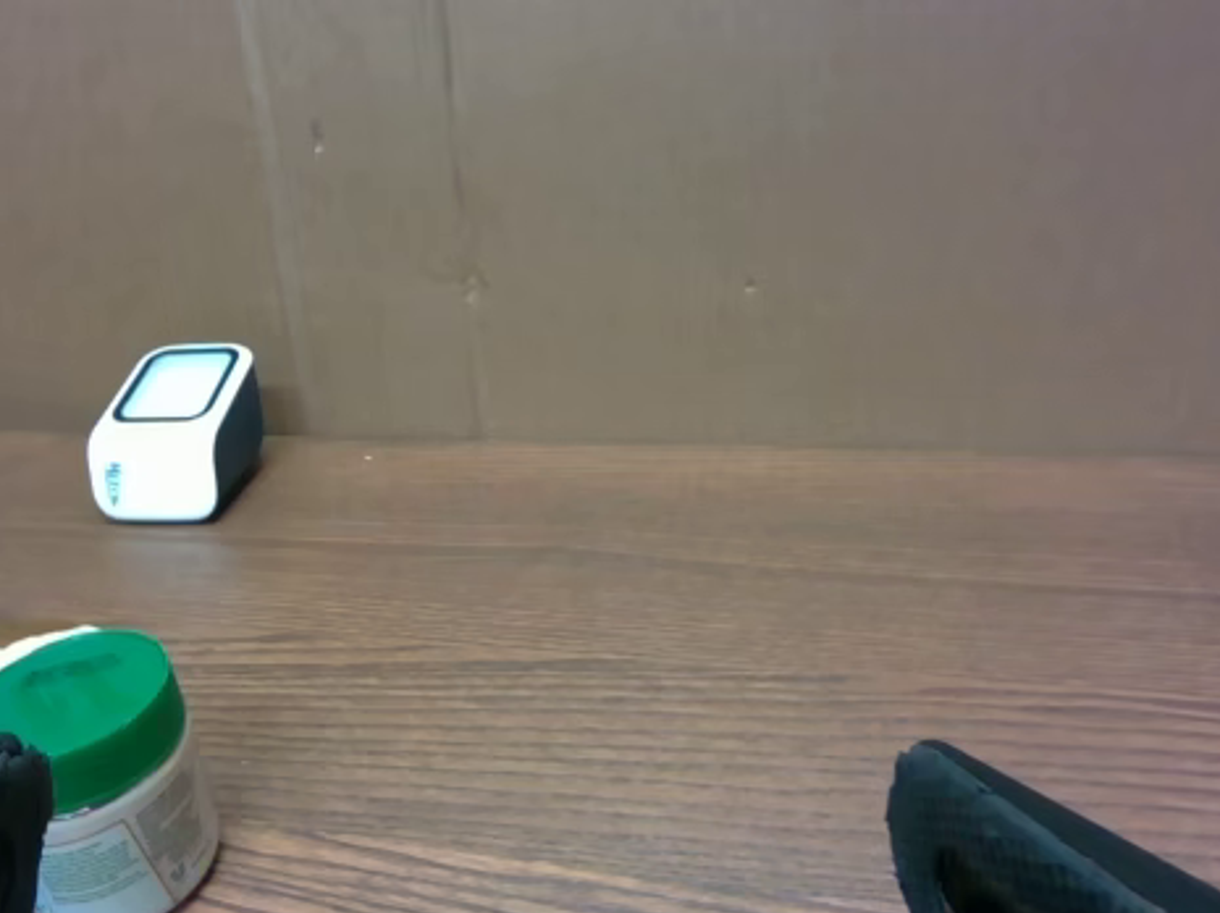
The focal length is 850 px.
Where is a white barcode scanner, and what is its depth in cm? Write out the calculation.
Position in the image: (174, 436)
Edges: (93, 432), (261, 432)
Size in the image = 261 - 93 = 168 px
True size ~ 11.1 cm
Distance from the camera = focal length * true size / size in the image = 850 * 11.1 / 168 = 56.2 cm
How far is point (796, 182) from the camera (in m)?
0.531
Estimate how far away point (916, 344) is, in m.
0.555
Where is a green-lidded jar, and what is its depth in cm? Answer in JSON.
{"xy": [87, 699], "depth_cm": 27.4}
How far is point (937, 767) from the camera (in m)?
0.086
